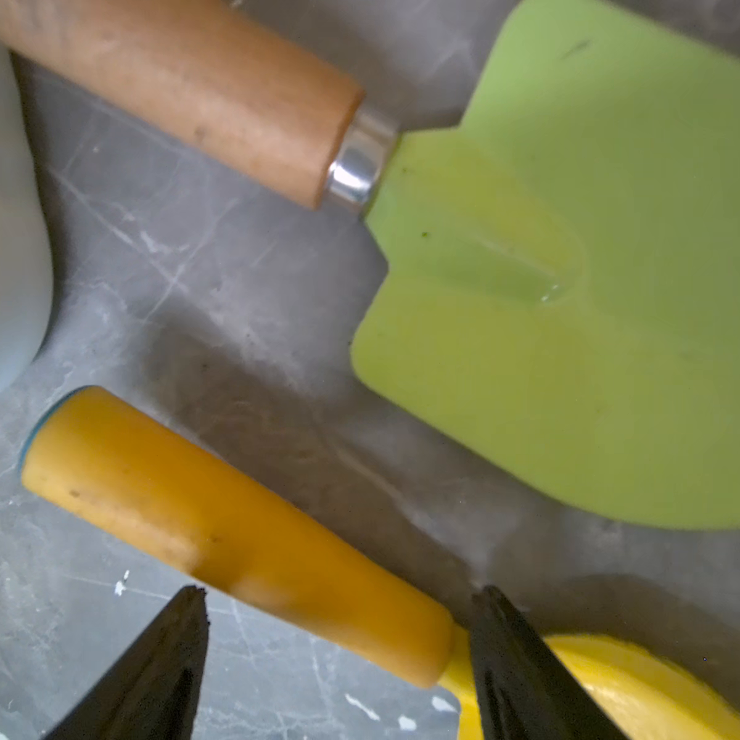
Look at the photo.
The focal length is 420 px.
The along-axis distance from the fingertips to the wooden handle at (x=220, y=102) works out to 0.021 m.
Relative to where the jaws point in the wrist view, the wooden handle at (x=220, y=102) is 0.095 m up.
In the end effector frame, the vertical misalignment between the approach axis and the yellow shovel at (x=227, y=531) is 0.020 m up.
Taken left-right from the claw, the wooden handle at (x=220, y=102) is located 0.019 m left.
